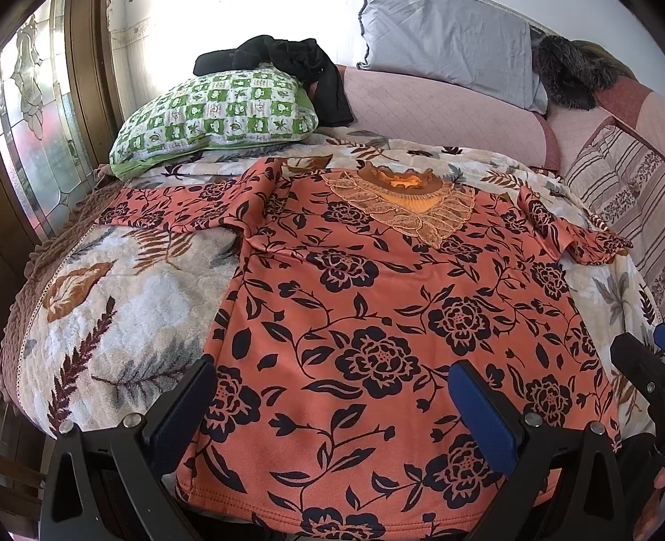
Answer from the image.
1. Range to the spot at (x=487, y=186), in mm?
Approx. 506 mm
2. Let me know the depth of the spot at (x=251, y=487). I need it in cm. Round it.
Approx. 16 cm
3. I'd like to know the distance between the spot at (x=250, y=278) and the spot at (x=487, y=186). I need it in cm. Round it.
Approx. 52 cm
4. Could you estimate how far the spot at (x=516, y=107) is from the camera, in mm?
Approx. 584 mm
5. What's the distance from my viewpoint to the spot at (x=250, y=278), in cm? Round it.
Approx. 29 cm
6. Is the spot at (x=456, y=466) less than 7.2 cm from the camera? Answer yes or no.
No
